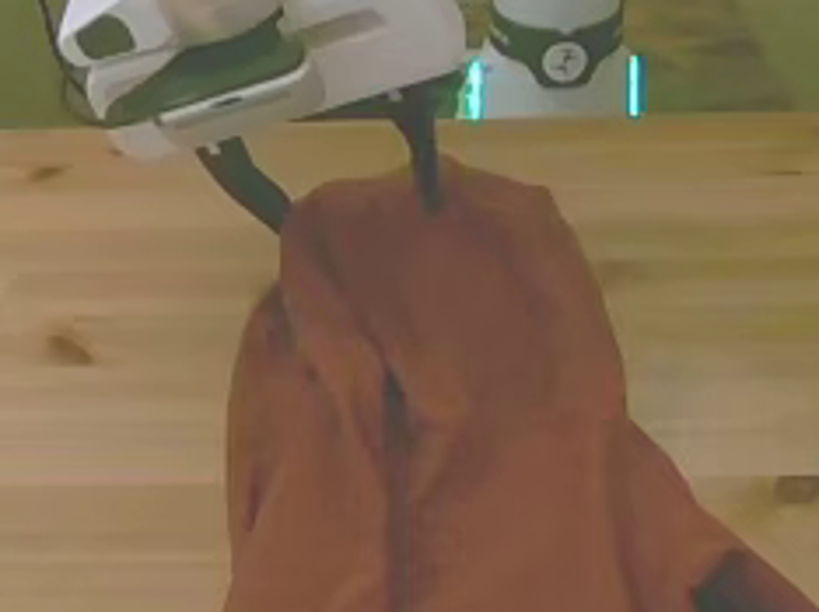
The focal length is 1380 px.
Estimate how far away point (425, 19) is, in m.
0.685
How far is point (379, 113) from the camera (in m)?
0.740
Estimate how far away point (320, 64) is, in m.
0.710
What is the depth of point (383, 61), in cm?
70.5
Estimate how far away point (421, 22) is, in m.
0.686
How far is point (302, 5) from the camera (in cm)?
68.3
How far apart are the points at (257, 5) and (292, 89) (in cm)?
7.0
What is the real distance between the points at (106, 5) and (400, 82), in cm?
15.6
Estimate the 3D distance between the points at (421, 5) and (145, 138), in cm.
17.6
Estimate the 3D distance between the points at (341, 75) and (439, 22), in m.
0.060
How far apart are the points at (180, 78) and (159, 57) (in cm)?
2.9
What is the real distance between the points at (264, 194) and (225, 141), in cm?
4.4
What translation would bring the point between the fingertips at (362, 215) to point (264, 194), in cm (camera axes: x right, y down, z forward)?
-5.6, -1.2, -2.2
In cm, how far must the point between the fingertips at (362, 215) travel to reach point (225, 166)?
8.9
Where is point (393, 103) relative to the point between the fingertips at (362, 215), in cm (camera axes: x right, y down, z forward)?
1.6, -5.9, -7.8
